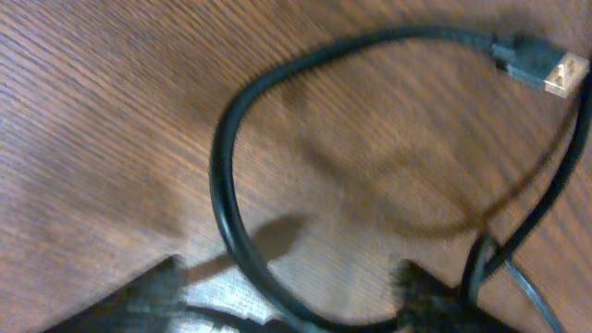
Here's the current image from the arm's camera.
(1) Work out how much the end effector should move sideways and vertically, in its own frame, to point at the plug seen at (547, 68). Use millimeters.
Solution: right 101 millimeters, up 55 millimeters
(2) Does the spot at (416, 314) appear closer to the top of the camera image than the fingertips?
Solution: no
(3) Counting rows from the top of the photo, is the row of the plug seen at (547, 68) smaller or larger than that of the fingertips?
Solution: smaller
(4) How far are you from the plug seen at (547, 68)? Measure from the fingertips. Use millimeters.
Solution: 127 millimeters
